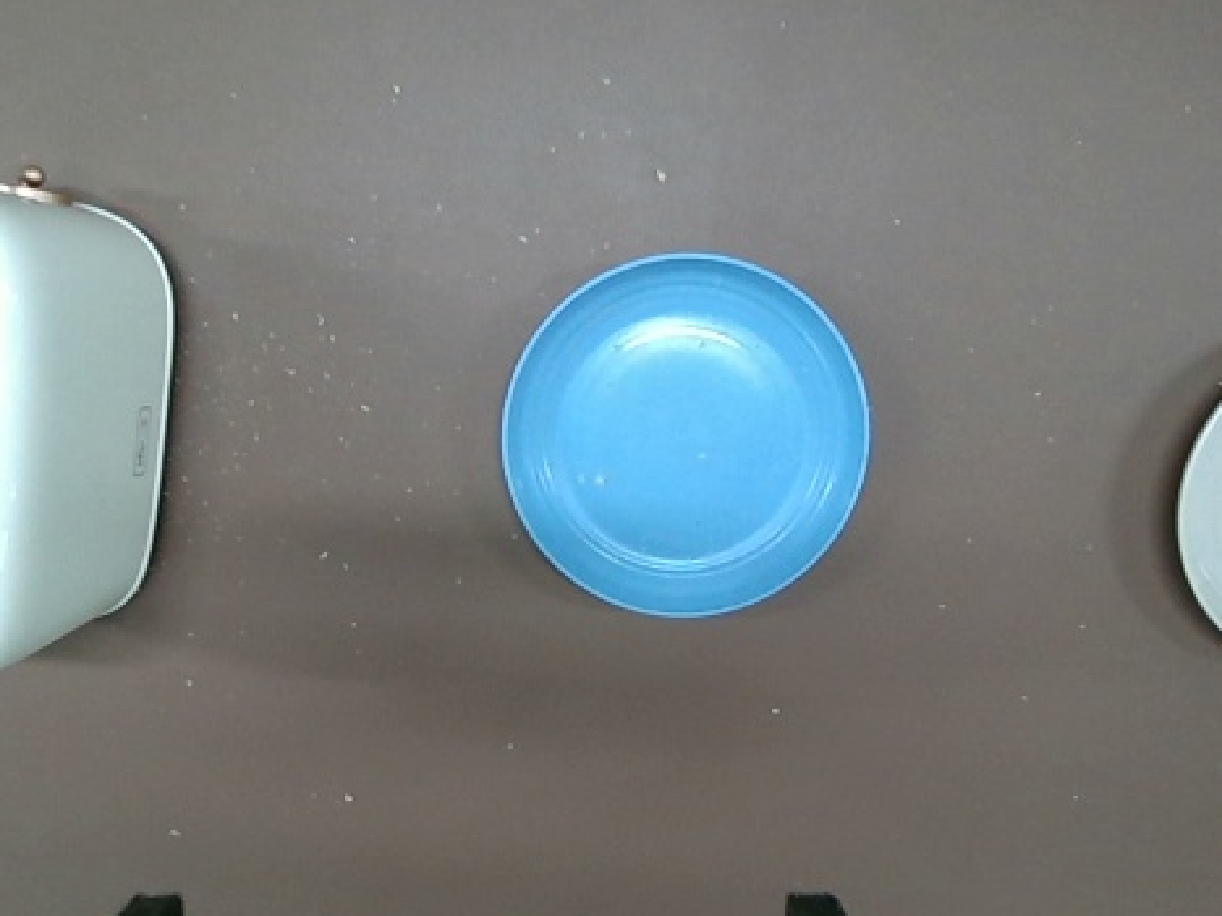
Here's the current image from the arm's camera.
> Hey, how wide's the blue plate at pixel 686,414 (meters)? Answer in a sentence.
The real-world width of the blue plate at pixel 686,414 is close to 0.198 m.
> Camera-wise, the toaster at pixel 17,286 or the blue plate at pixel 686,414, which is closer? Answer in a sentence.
Comparing the toaster at pixel 17,286 and the blue plate at pixel 686,414, the smaller distance from the camera belongs to the toaster.
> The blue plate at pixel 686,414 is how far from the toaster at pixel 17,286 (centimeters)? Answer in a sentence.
The blue plate at pixel 686,414 lies at a distance from the toaster at pixel 17,286 of about 33.3 cm.
